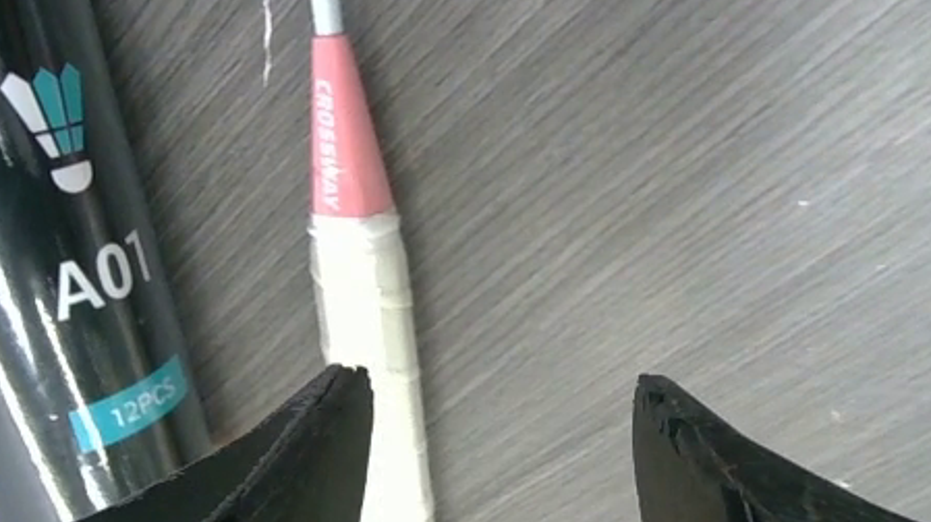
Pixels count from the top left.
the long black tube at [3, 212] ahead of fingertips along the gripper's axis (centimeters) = 5.4
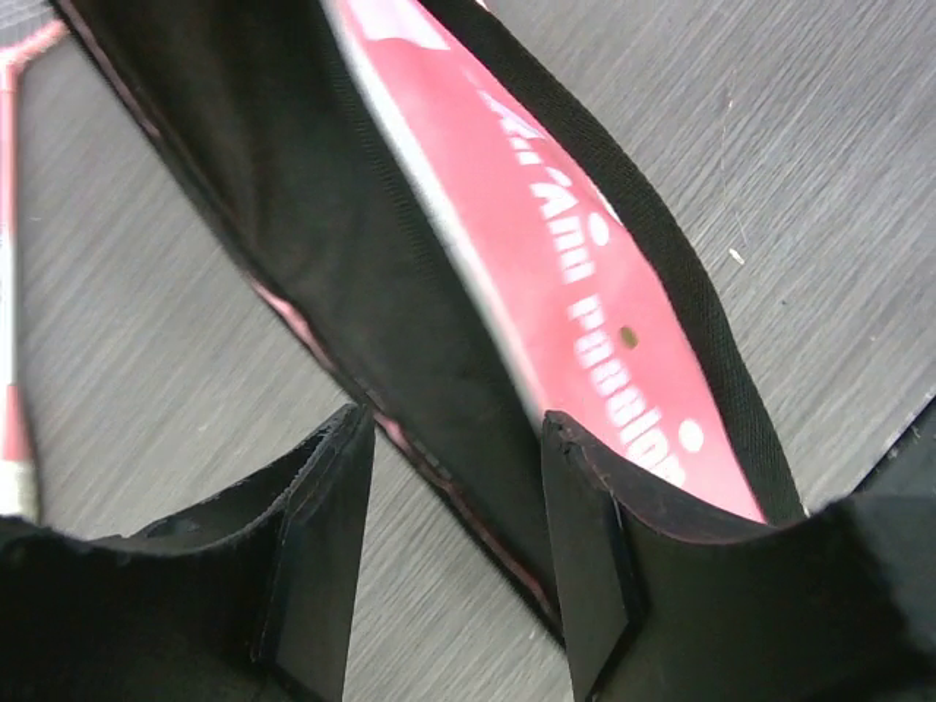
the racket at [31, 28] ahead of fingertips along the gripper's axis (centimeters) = 32.8
